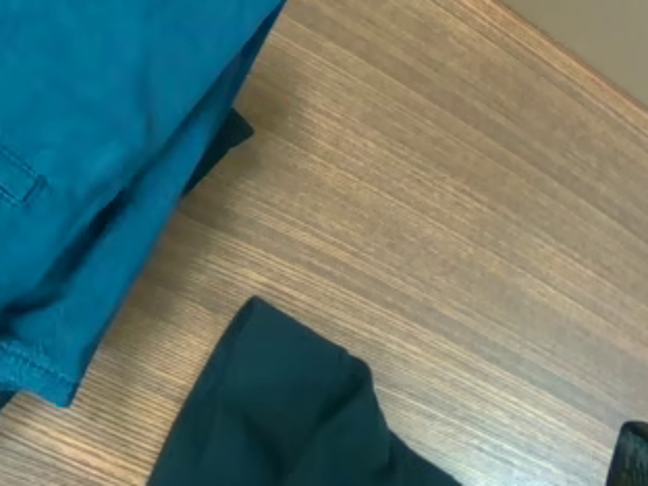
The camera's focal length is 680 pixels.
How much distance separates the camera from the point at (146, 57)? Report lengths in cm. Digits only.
25.7
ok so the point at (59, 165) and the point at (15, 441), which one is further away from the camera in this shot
point at (15, 441)
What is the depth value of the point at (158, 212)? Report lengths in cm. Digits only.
27.6
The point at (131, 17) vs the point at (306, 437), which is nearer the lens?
point at (131, 17)
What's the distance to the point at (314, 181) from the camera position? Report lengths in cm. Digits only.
40.4
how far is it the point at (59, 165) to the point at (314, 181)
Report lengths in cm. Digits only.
18.1
